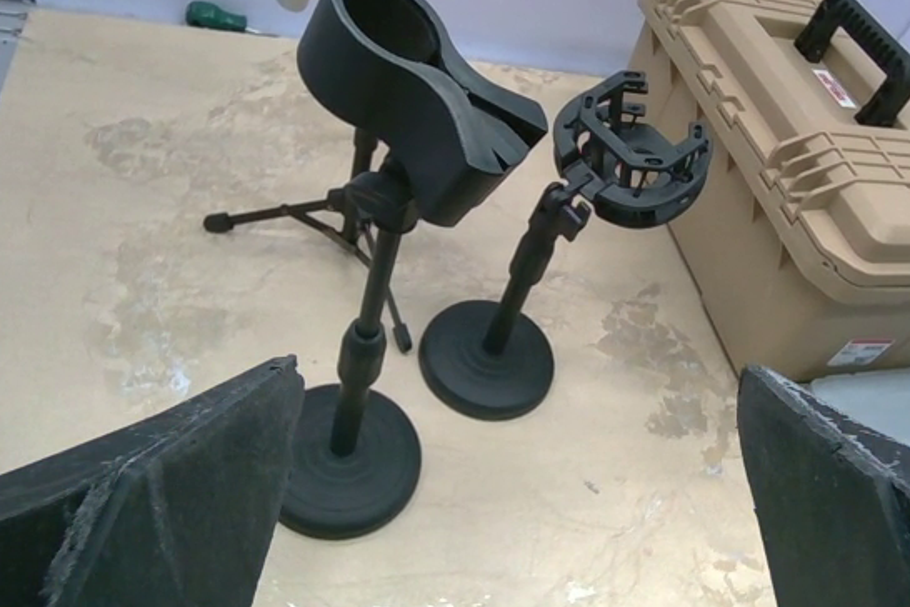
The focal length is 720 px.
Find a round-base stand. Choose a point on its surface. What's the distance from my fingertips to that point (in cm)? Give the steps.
Where the fingertips would meet: pixel (520, 376), depth ≈ 14.8 cm
Round-base stand: pixel (492, 386), depth ≈ 55.2 cm
Forward = object depth − fingertip depth = 55.2 − 14.8 = 40.4 cm
Right of the fingertips ≈ -4.4 cm
Down from the fingertips ≈ 7.4 cm
Straight-line distance = √(forward² + right² + down²) = √(40.4² + (-4.4)² + 7.4²) = 41.3 cm
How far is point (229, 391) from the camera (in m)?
0.117
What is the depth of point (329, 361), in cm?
53.7
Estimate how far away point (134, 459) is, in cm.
8.9
